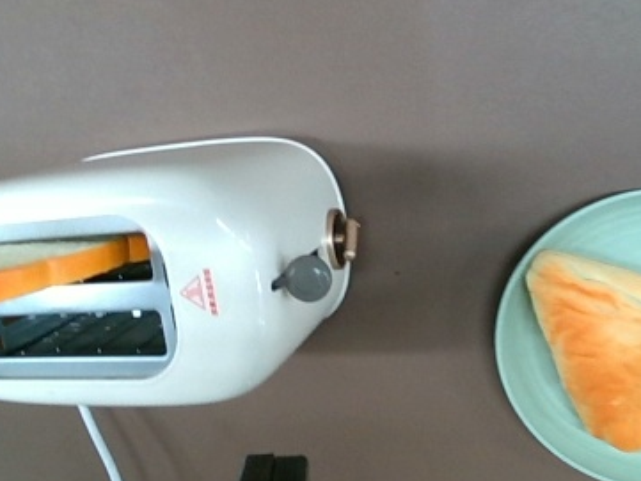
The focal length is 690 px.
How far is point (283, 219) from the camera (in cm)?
36.5
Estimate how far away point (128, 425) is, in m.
0.57
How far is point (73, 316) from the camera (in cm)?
40.6
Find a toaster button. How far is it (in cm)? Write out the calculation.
Position in the image: (308, 277)
Endpoints: (288, 265), (322, 299)
Size in pixels = √((322 − 288)² + (299 − 265)²) = 48 px
Physical size ≈ 2.4 cm
Distance from the camera = focal length × physical size ÷ size in pixels = 690 × 2.4 ÷ 48 = 34.5 cm
